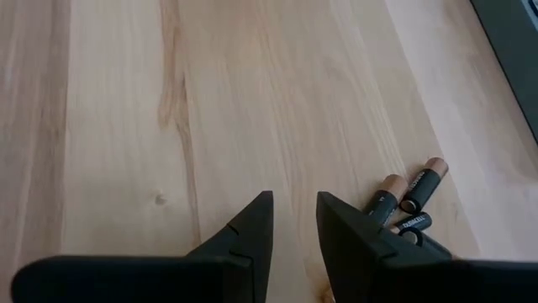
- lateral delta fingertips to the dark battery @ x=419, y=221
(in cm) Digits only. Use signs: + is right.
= +7.4
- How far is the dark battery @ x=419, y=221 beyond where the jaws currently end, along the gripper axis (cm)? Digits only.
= 3.7
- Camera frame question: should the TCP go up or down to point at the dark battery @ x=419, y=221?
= down
